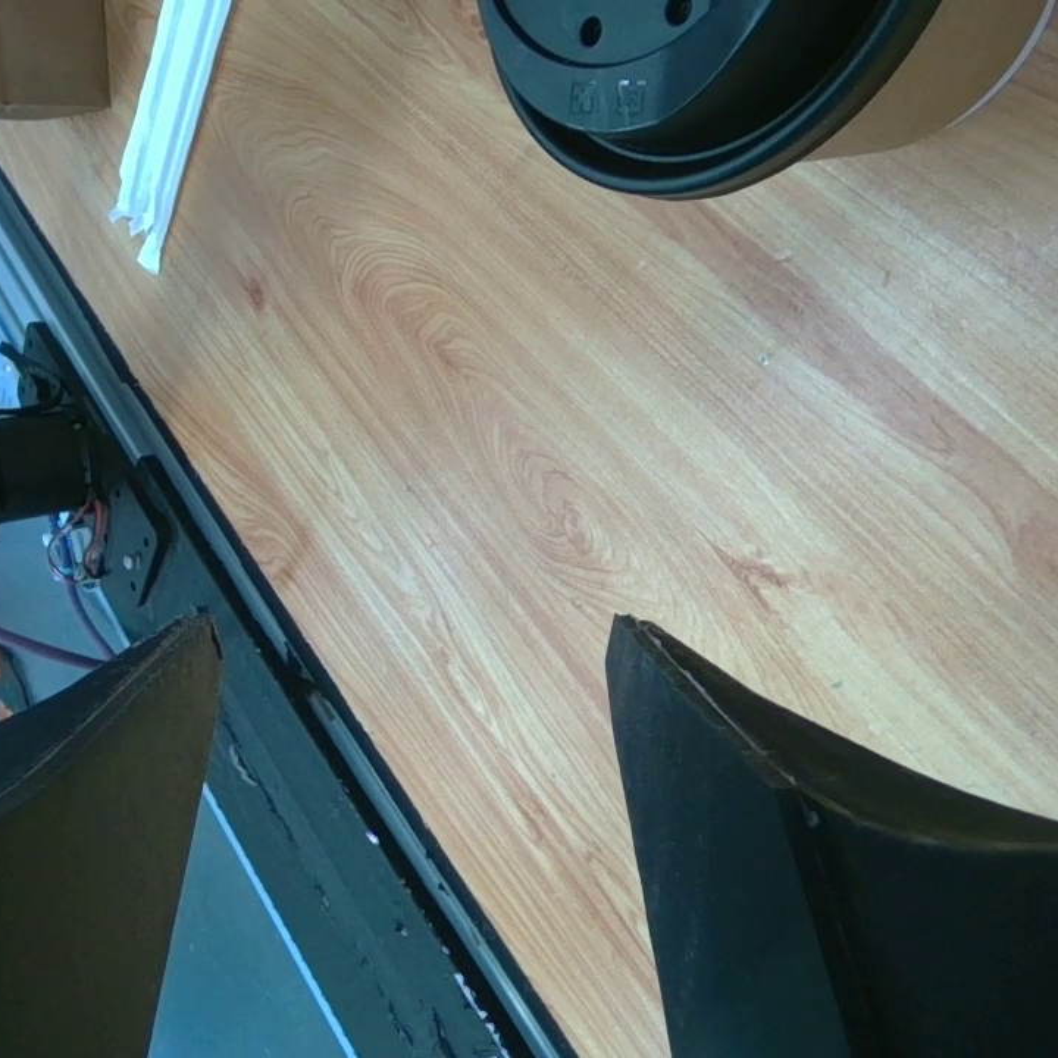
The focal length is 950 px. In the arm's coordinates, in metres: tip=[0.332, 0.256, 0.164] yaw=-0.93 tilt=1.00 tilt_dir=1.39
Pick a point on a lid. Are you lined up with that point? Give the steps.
Lid: at (676, 93)
Where the gripper would land if lowered vertically: (830, 502)
Gap right in the image ≈ 0.017 m (as if seen from straight overhead; perspective puts the point's pixel left of the landing spot)
Gap up in the image ≈ 0.082 m
Image right, in the arm's axes = (cos(yaw), sin(yaw)) = (cos(-0.93), sin(-0.93)) = (0.598, -0.802)
Image up, in the arm's axes = (-sin(yaw), cos(yaw)) = (0.802, 0.598)
Move = gap right × image right + gap up × image up = 0.017 × (0.598, -0.802) + 0.082 × (0.802, 0.598) = (0.076, 0.035) m
Target = tip + move = (0.332, 0.256) + (0.076, 0.035) = (0.408, 0.291) m
Distance to move = √(0.076² + 0.035²) = 0.084 m
Lined up (within 0.02 m)? 0.084 ≥ 0.02, so no
